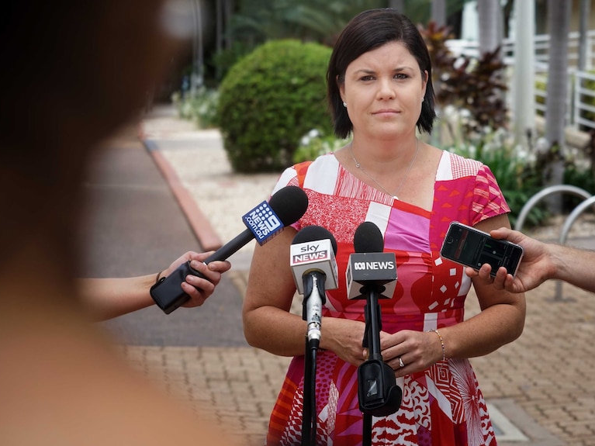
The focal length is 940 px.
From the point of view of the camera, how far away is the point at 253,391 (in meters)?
6.33

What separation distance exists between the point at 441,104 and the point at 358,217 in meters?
9.88

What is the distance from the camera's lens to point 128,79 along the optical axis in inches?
40.7

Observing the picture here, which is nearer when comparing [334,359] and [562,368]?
[334,359]

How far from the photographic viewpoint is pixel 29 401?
3.31 ft

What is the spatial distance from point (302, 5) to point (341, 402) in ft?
107

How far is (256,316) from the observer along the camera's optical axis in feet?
9.54

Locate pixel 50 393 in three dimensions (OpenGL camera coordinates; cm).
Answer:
(-27, -18, -101)

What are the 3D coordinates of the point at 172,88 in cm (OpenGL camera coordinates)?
(-15, 16, -112)

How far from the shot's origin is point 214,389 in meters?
6.30

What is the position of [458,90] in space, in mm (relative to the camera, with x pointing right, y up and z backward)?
(2115, 1747, -12300)

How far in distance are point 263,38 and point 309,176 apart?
156 ft

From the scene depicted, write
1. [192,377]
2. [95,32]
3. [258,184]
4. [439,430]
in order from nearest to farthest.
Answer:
[95,32] < [439,430] < [192,377] < [258,184]

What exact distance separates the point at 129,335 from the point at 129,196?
14920 millimetres

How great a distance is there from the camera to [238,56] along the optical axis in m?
37.9

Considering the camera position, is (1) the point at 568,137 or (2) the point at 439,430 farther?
(1) the point at 568,137

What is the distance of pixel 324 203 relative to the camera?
2.84 m

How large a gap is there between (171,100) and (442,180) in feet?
5.92

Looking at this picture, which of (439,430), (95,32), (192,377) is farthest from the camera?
(192,377)

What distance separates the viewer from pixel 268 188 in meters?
16.4

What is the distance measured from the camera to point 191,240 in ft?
39.5

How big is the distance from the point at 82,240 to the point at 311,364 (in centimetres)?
89

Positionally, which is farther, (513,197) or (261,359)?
(513,197)
